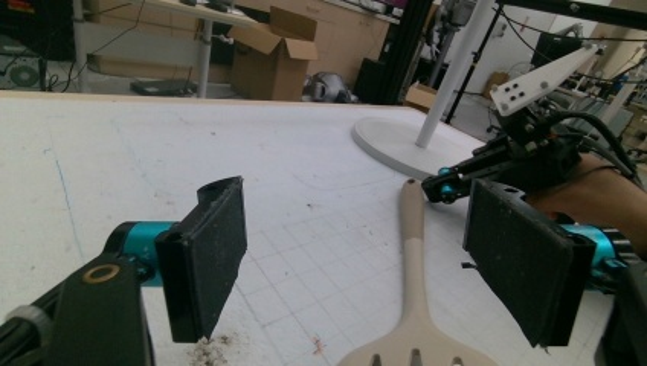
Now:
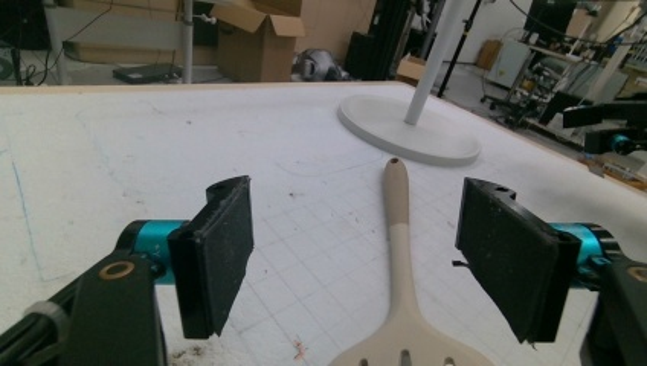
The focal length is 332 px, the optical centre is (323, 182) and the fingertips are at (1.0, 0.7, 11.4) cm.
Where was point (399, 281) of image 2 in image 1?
[411, 290]
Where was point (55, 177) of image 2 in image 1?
[93, 176]
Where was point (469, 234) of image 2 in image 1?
[477, 235]
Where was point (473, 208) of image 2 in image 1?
[482, 209]
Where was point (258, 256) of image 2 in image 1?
[279, 259]
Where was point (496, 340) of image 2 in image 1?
[504, 352]
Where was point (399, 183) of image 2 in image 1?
[414, 202]
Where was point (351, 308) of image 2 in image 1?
[366, 312]
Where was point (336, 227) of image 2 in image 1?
[351, 238]
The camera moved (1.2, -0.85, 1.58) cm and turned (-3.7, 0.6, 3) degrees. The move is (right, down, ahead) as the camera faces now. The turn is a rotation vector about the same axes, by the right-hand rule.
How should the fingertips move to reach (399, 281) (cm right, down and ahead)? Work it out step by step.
Match in image 1: (411, 290)
Lens distortion: small
Corrected for the turn = (411, 290) rotated by (3.7, -0.6, -3) degrees = (411, 262)
Parallax in y = 262 - 281 = -19 px
Pixels from centre = 262 - 182 = 80 px
Depth = (focal length * move down - pixels from centre * move ahead) / parallax = (332 * (-0.85) - 80 * 1.58) / (-19) = (-282.2 - 126.4) / (-19) = -408.6 / (-19) = 21.5 cm
Right of the camera = (x - centre x) * depth / focal length = (399 - 323) * 21.5 / 332 = 4.9 cm
Down from the camera = (y - centre y) * depth / focal length = (281 - 182) * 21.5 / 332 = 6.4 cm
Offset = (right, down, depth) - fingertips = (4.9, 6.4, 21.5) - (1.0, 0.7, 11.4) = (3.9, 5.7, 10.1) cm
Between the fingers? no
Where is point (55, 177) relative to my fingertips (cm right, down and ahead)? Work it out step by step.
Match in image 1: (93, 176)
Lens distortion: small
Corrected for the turn = (93, 176) rotated by (3.7, -0.6, -3) degrees = (87, 167)
Parallax in x = 87 - 55 = 32 px
Pixels from centre = 87 - 323 = -236 px
Depth = (focal length * move right - pixels from centre * move ahead) / parallax = (332 * 1.2 - (-236) * 1.58) / 32 = (398.4 - (-372.88)) / 32 = 771.28 / 32 = 24.1 cm
Right of the camera: about -19.7 cm
Down from the camera: about -0.4 cm
Offset = (right, down, depth) - fingertips = (-19.7, -0.4, 24.1) - (1.0, 0.7, 11.4) = (-20.7, -1.1, 12.7) cm
Between the fingers? no
